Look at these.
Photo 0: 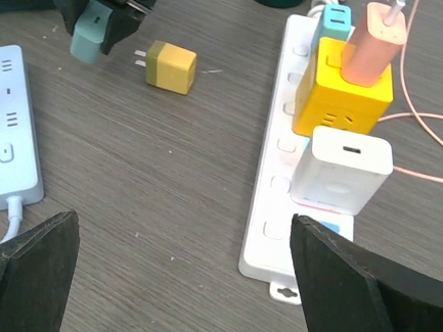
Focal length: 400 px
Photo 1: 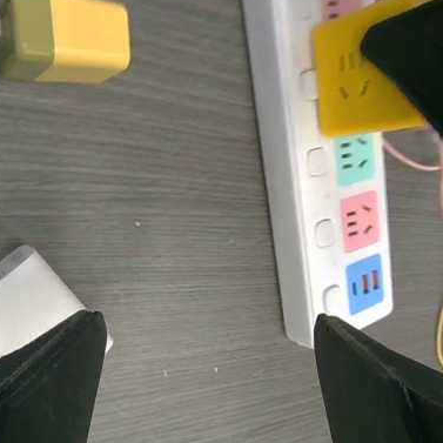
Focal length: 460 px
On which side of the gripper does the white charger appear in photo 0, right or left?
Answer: right
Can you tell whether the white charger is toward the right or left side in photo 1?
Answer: left
